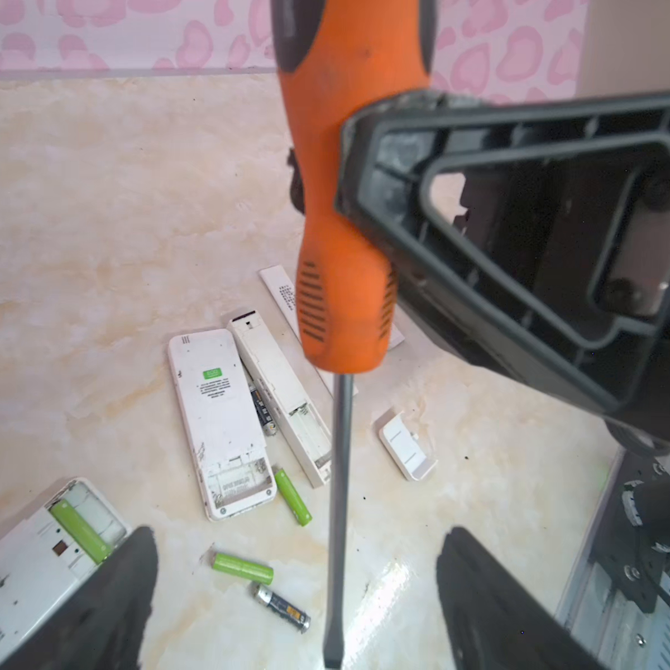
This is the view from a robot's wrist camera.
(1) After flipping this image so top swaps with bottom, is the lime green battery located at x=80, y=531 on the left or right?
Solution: Left
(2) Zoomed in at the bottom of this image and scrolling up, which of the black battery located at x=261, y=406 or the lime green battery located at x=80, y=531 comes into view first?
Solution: The lime green battery
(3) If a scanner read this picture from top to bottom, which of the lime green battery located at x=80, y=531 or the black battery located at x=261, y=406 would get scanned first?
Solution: The black battery
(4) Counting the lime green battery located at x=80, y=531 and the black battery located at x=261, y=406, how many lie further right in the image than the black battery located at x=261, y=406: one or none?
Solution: None
